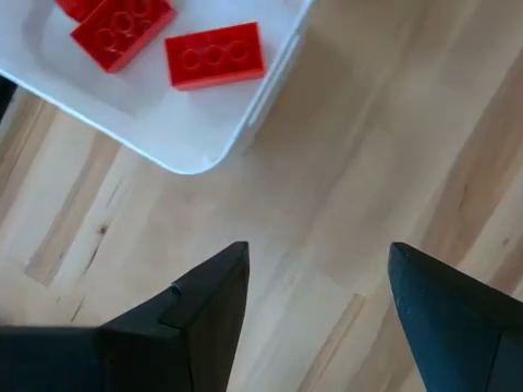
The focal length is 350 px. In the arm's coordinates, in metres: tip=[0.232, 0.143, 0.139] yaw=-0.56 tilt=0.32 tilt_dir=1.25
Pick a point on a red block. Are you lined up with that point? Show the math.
Red block: pixel (216, 56)
Spot straight below the gripper: (324, 217)
Error right in the picture ≈ -0.072 m
Error up in the picture ≈ 0.112 m
Picture right, in the arm's axes = (cos(yaw), sin(yaw)) = (cos(-0.56), sin(-0.56)) = (0.847, -0.531)
Picture up, in the arm's axes = (-sin(yaw), cos(yaw)) = (0.531, 0.847)
Move = error right · picture right + error up · picture up = -0.072 · (0.847, -0.531) + 0.112 · (0.531, 0.847) = (-0.002, 0.133) m
Target = tip + move = (0.232, 0.143) + (-0.002, 0.133) = (0.230, 0.276) m
Length of the move = √((-0.002)² + 0.133²) = 0.133 m
Lined up (within 0.02 m)? 0.133 ≥ 0.02, so no
